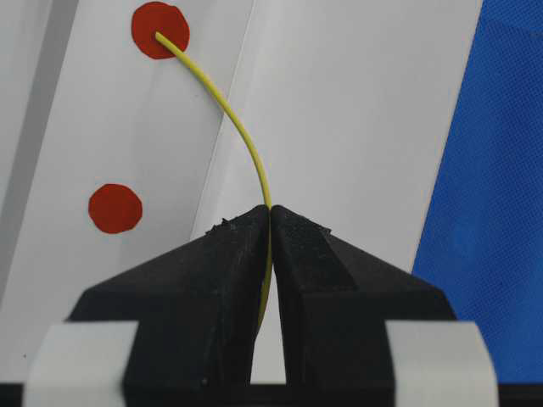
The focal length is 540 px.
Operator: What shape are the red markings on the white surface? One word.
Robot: Circles
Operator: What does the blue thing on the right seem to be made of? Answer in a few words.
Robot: Woven fabric or mesh
Operator: Find the depth of the spot at pixel [302, 46].
Robot: 19.4 centimeters
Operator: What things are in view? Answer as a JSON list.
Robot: ["yellow cable", "red circles", "white panels", "blue fabric-like surface", "black gripper fingers"]
Operator: What's the distance between the white board near [356, 127] and the spot at pixel [336, 309]?
Robot: 13.5 centimeters
